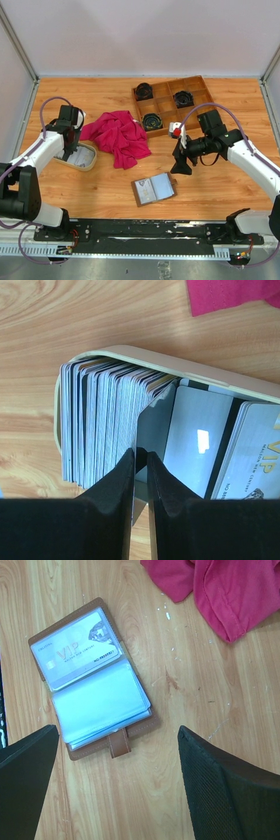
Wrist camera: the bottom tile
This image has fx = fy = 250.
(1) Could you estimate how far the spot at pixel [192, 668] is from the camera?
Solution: Roughly 10.8 in.
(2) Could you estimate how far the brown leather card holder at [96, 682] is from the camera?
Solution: Roughly 10.7 in.
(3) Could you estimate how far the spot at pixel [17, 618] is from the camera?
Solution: Roughly 11.9 in.
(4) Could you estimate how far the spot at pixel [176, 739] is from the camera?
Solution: Roughly 10.6 in.
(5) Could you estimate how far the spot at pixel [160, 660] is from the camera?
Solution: Roughly 11.0 in.
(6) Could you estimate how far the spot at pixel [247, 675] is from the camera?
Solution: Roughly 10.5 in.
